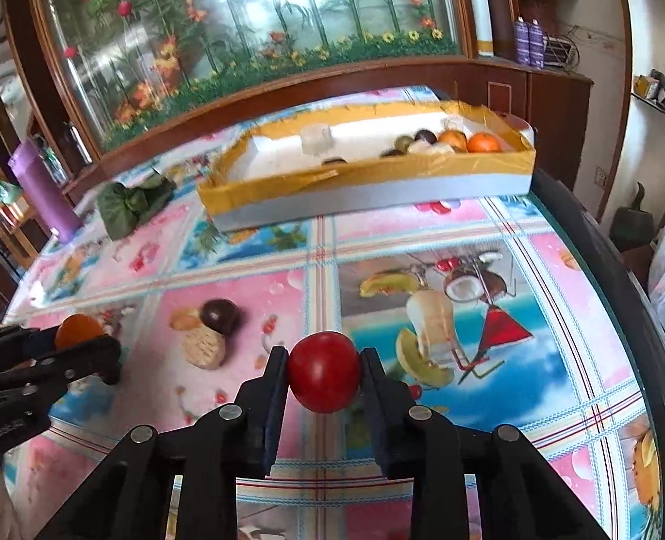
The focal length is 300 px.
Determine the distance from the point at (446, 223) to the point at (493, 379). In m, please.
The distance of the point at (446, 223) from the point at (493, 379) is about 0.124 m.
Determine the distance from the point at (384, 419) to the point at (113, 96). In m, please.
The distance of the point at (384, 419) from the point at (113, 96) is about 1.612 m.
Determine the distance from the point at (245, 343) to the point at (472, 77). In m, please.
The distance of the point at (245, 343) from the point at (472, 77) is about 1.310 m.
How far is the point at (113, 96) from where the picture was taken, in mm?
Looking through the camera, the point at (113, 96) is about 941 mm away.
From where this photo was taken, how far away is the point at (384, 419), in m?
From the viewpoint of this photo, the point at (384, 419) is 0.073 m away.
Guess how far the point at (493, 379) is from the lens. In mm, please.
From the lens, the point at (493, 379) is about 127 mm away.
